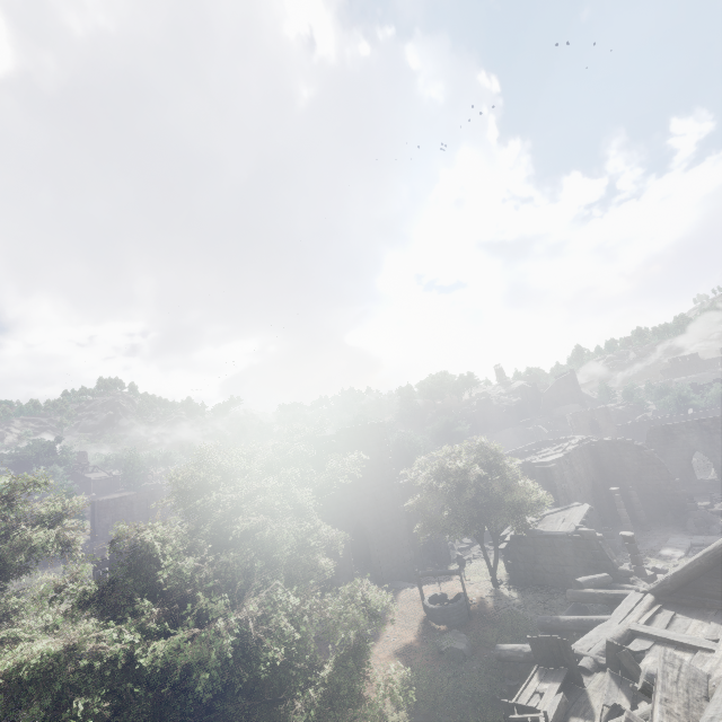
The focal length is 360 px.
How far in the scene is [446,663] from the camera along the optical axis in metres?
13.1

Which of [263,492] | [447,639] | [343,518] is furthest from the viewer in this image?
[343,518]

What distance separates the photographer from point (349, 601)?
310 inches

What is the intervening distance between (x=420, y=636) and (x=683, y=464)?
1434 inches

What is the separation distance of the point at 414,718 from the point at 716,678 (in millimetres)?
10389

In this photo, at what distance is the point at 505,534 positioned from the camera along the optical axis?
2288 cm

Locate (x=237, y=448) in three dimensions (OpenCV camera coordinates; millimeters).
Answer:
(-4435, 3139, 12961)

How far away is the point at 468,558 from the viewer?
27531 mm

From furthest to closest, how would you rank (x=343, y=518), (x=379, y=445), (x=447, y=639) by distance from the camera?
(x=379, y=445), (x=343, y=518), (x=447, y=639)

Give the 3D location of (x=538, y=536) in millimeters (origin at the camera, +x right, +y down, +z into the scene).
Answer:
(9005, 8891, 18297)

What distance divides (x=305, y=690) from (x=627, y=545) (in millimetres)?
17890

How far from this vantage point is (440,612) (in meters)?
15.9

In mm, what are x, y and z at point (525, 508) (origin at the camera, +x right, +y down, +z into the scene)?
(8334, 7474, 18328)

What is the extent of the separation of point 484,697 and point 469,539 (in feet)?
65.3

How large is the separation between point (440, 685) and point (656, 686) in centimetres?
1150

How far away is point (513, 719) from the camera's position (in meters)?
6.76

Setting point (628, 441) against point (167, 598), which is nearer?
point (167, 598)

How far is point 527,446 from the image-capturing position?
45.2m

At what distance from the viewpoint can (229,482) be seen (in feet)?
39.5

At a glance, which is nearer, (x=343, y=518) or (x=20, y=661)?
(x=20, y=661)

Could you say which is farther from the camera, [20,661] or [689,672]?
[20,661]

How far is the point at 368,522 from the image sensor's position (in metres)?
22.7

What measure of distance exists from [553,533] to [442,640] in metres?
7.81
